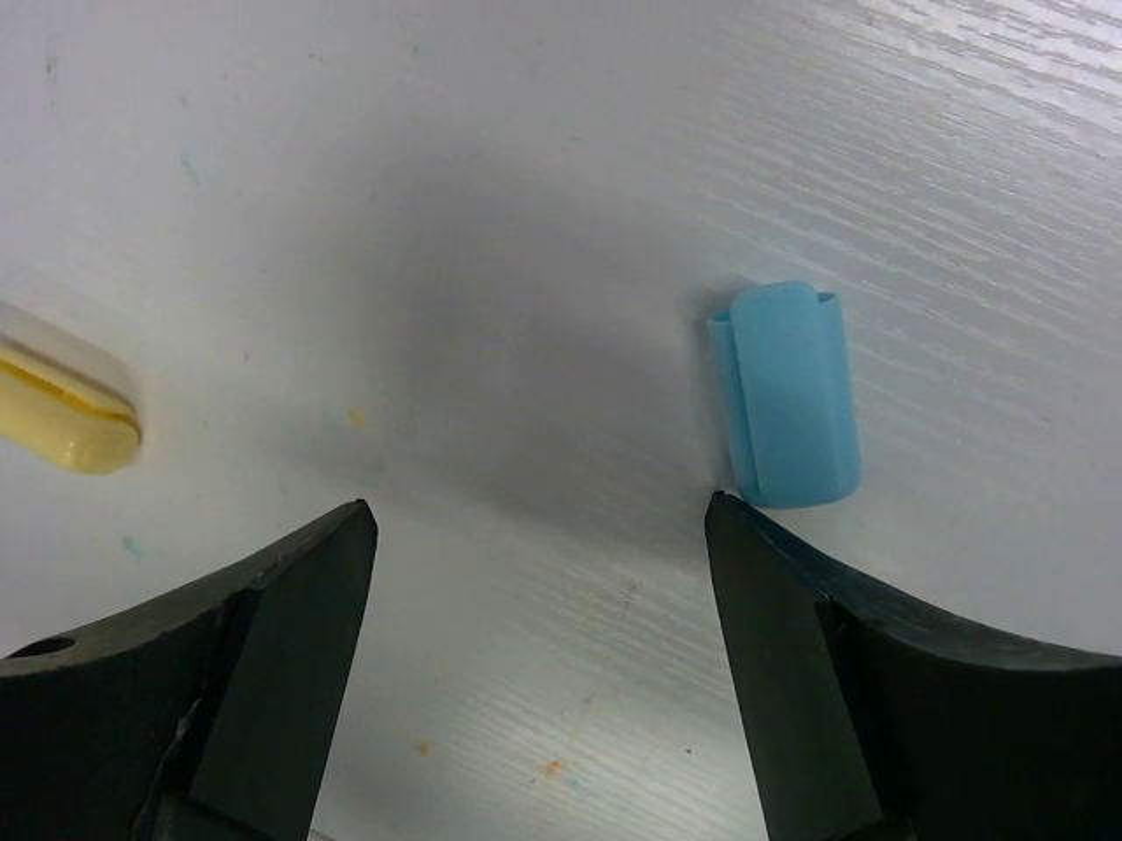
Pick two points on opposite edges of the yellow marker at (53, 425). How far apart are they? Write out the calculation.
True size ≈ 2.0 cm
Edges: (38, 454), (78, 378)
Size in the image = √((78 − 38)² + (454 − 378)²) = 86 px
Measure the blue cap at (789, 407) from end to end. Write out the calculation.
True size ≈ 4.2 cm
Edges: (769, 286), (806, 506)
Size in the image = √((806 − 769)² + (506 − 286)²) = 223 px
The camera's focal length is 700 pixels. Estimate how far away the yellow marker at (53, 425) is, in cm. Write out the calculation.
Depth = focal length × true size / size in the image = 700 × 2.0 / 86 = 16.3 cm
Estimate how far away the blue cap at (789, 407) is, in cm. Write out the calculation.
Depth = focal length × true size / size in the image = 700 × 4.2 / 223 = 13.2 cm
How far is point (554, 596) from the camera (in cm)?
16.4
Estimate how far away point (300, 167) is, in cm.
14.1
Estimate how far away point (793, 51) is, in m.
0.12
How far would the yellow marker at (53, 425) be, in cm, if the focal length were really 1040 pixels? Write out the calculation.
Depth = focal length × true size / size in the image = 1040 × 2.0 / 86 = 24.2 cm
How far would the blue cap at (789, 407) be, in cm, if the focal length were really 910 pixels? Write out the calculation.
Depth = focal length × true size / size in the image = 910 × 4.2 / 223 = 17.1 cm
